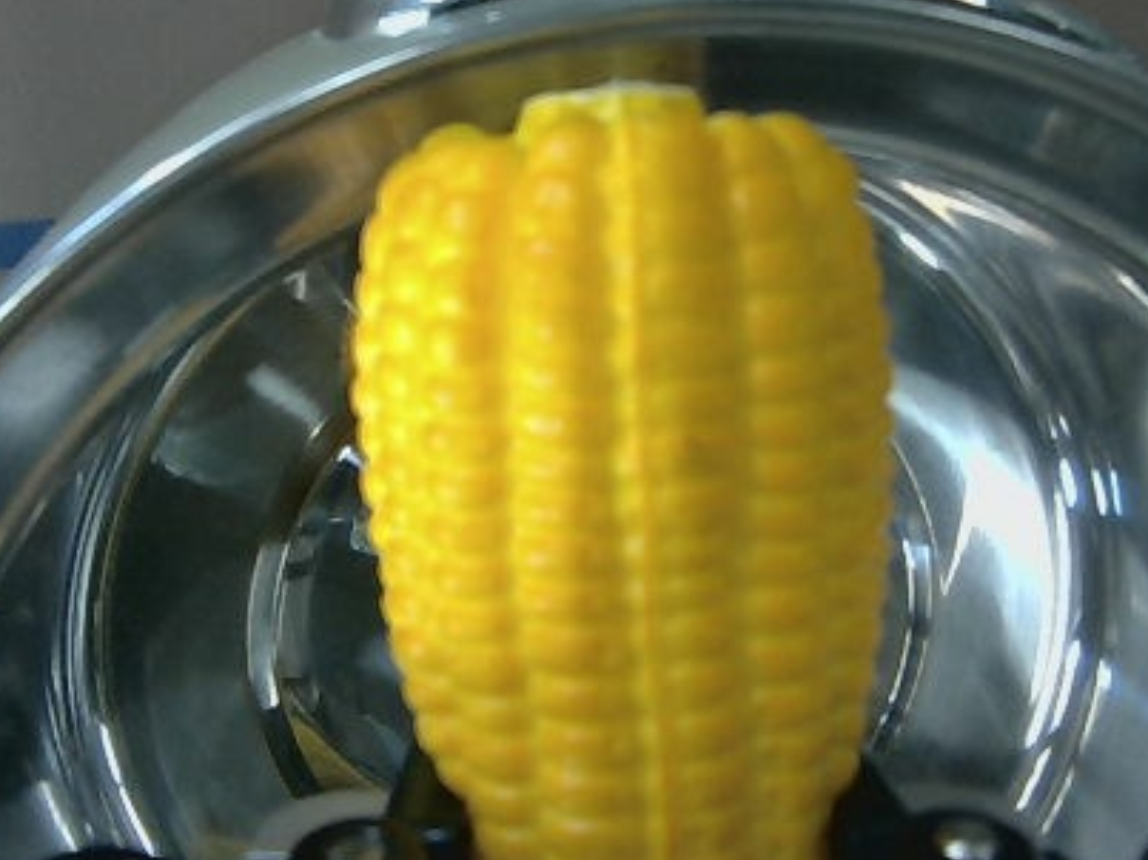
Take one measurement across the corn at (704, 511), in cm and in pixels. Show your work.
Real size: about 4.7 cm
Endpoints: (371, 511), (887, 511)
Size in the image = 887 - 371 = 516 px
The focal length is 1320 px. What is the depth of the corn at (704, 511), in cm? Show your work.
Distance from the camera = focal length * real size / size in the image = 1320 * 4.7 / 516 = 12.0 cm
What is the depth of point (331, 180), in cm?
15.4
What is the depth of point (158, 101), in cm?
27.4
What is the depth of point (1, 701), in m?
0.190
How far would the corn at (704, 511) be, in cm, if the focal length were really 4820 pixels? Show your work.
Distance from the camera = focal length * real size / size in the image = 4820 * 4.7 / 516 = 43.9 cm
